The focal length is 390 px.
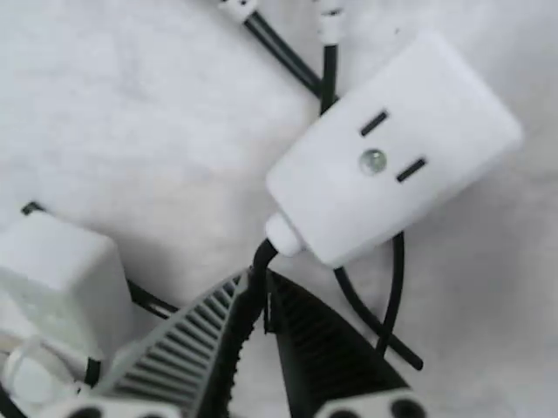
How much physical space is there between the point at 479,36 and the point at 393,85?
51mm

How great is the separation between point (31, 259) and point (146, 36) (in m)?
0.07

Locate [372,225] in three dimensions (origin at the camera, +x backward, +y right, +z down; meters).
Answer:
(-0.083, 0.020, 0.003)

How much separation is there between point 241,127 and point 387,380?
7.9 cm

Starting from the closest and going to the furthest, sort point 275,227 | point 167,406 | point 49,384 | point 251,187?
point 167,406 < point 275,227 < point 251,187 < point 49,384

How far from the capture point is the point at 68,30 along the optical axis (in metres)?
0.11

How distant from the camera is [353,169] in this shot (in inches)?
3.29

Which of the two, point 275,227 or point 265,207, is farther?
point 265,207

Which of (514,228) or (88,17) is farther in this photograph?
(514,228)

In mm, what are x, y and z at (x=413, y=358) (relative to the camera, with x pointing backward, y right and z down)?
(-150, 51, 56)

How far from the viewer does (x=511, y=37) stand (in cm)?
10.8

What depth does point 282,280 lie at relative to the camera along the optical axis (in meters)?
0.12

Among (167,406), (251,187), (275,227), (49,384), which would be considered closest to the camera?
(167,406)

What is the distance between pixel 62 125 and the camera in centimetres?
12.2

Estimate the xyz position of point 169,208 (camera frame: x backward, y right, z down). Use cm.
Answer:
(-13.2, -3.7, -0.1)

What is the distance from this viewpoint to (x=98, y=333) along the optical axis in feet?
0.41

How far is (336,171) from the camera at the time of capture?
85 millimetres

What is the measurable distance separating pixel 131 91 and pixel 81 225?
0.05 metres

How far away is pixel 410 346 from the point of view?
6.04 inches

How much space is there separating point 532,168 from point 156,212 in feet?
0.40

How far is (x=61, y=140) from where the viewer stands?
4.86 inches

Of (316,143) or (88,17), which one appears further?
(88,17)

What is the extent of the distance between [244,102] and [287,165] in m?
0.04
